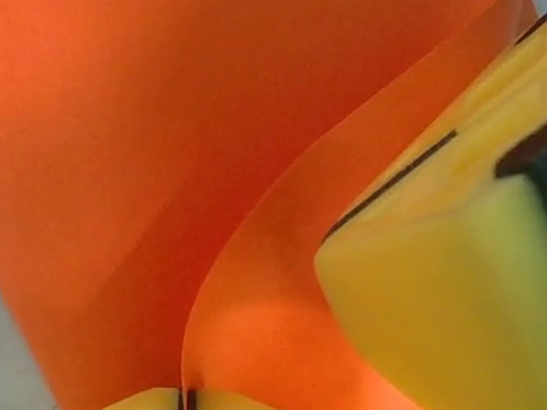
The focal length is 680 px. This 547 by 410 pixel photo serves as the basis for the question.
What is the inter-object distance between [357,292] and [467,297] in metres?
0.02

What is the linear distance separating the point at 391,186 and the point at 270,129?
3.0 cm

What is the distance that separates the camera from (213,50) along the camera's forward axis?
3.67 inches

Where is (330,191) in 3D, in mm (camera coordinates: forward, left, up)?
(101, -8, 2)

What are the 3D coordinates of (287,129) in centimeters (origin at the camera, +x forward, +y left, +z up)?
(9.8, -0.2, 1.1)

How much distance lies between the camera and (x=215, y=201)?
95mm

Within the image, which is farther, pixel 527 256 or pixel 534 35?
pixel 534 35

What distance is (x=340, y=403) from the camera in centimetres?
10.4

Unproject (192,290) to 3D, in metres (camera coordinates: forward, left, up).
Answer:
(0.094, 0.011, -0.012)

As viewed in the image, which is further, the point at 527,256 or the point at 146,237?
the point at 146,237

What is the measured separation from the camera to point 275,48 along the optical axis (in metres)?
0.10

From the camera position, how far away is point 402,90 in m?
0.10

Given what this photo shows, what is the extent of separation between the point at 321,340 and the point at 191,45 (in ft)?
0.15

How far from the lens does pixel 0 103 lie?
8.3 centimetres

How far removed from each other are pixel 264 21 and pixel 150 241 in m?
0.04

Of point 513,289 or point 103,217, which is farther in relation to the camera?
point 103,217

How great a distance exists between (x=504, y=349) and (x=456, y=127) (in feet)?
0.08

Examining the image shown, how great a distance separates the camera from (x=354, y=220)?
2.88 inches

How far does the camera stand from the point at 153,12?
3.52 inches

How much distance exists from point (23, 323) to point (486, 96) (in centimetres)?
6.3

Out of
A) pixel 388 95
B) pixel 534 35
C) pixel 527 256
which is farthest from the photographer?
pixel 388 95

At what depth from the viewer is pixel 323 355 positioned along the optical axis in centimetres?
10.2

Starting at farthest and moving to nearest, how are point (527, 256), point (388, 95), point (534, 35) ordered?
point (388, 95) → point (534, 35) → point (527, 256)
